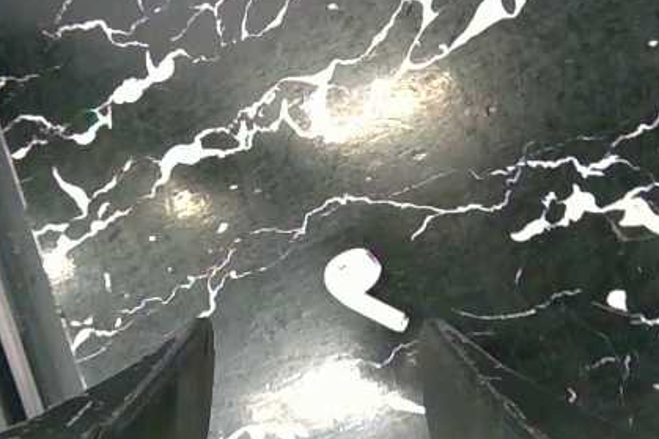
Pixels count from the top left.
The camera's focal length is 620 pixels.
The distance separating the white earbud from the fingertips is 6cm.
